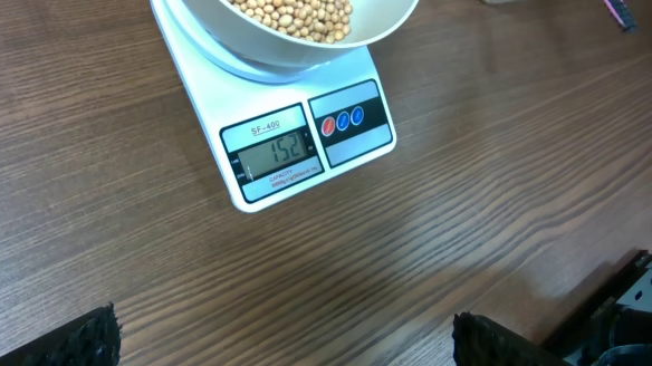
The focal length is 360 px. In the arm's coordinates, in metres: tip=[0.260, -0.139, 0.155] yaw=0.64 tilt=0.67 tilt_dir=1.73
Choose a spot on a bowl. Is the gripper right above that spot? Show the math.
Bowl: pixel (253, 40)
Where the gripper would land: (208, 278)
Error right in the picture ≈ 0.007 m
Error up in the picture ≈ 0.130 m
Picture right, in the arm's axes = (cos(yaw), sin(yaw)) = (cos(0.64), sin(0.64)) = (0.802, 0.597)
Picture up, in the arm's axes = (-sin(yaw), cos(yaw)) = (-0.597, 0.802)
Move = error right · picture right + error up · picture up = 0.007 · (0.802, 0.597) + 0.130 · (-0.597, 0.802) = (-0.072, 0.108) m
Target = tip + move = (0.260, -0.139) + (-0.072, 0.108) = (0.188, -0.031) m
Length of the move = √((-0.072)² + 0.108²) = 0.130 m
Lined up (within 0.02 m)? 0.130 ≥ 0.02, so no
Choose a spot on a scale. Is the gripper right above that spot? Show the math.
Scale: pixel (296, 123)
Where the gripper would land: (208, 278)
Error right in the picture ≈ 0.056 m
Error up in the picture ≈ 0.113 m
Picture right, in the arm's axes = (cos(yaw), sin(yaw)) = (cos(0.64), sin(0.64)) = (0.802, 0.597)
Picture up, in the arm's axes = (-sin(yaw), cos(yaw)) = (-0.597, 0.802)
Move = error right · picture right + error up · picture up = 0.056 · (0.802, 0.597) + 0.113 · (-0.597, 0.802) = (-0.023, 0.124) m
Target = tip + move = (0.260, -0.139) + (-0.023, 0.124) = (0.237, -0.015) m
Length of the move = √((-0.023)² + 0.124²) = 0.126 m
Lined up (within 0.02 m)? 0.126 ≥ 0.02, so no
